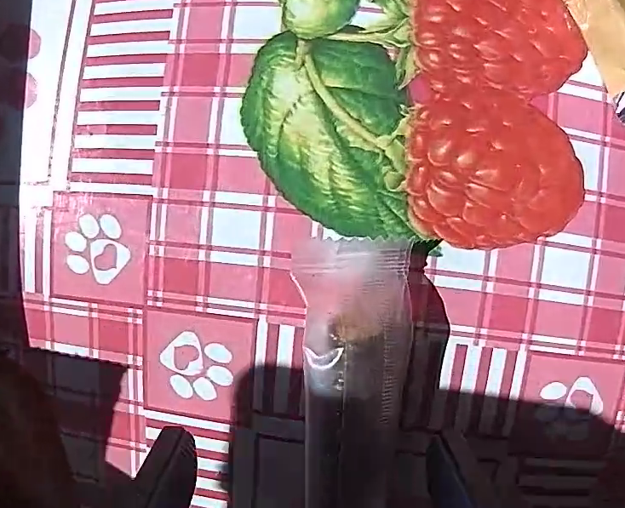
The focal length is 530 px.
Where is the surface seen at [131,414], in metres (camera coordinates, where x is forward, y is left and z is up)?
(0.154, 0.057, -0.050)

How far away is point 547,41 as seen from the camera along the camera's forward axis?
12.8 centimetres

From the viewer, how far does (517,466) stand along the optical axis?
0.467ft

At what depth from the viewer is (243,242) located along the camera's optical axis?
14.5cm

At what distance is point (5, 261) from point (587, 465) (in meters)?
0.200

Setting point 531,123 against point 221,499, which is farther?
point 221,499

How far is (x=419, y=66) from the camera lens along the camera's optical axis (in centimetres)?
13.3

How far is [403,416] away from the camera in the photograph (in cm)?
14.4

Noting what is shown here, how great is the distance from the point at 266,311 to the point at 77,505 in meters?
0.103

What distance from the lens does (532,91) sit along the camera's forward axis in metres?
0.132

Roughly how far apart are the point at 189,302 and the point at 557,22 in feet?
0.437

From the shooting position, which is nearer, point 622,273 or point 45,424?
point 622,273

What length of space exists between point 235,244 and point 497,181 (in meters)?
0.073

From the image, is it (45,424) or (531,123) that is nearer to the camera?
(531,123)

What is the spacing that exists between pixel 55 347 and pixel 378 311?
4.09 inches

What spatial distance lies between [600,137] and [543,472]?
0.335ft

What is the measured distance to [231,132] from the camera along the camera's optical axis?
14.3 cm

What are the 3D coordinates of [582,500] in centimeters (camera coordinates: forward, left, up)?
(14.1, -8.9, -7.8)

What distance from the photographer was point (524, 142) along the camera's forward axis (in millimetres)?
130

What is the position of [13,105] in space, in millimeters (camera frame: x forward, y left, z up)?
(149, 98, 51)

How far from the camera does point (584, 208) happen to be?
13.4 cm
